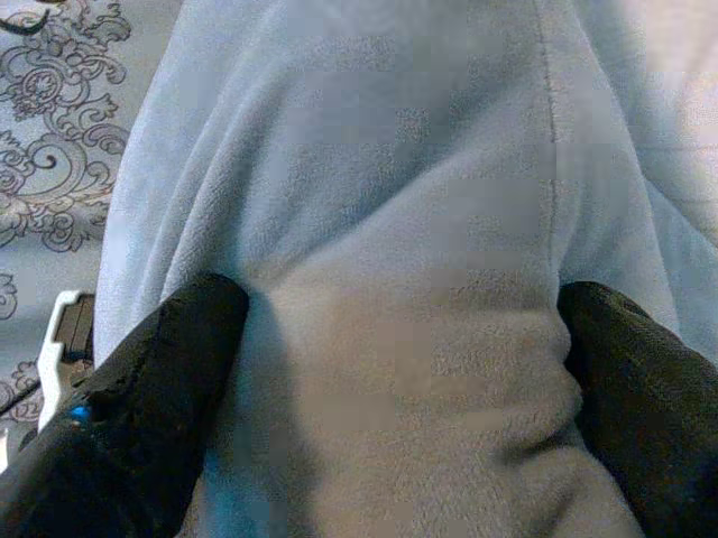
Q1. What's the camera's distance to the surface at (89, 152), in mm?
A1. 479

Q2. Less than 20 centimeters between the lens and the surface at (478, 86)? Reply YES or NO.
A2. YES

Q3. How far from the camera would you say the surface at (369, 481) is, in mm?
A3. 71

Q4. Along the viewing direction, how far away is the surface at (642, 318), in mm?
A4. 80

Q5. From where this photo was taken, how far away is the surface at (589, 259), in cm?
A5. 10.0

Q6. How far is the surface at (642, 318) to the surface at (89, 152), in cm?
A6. 53.7

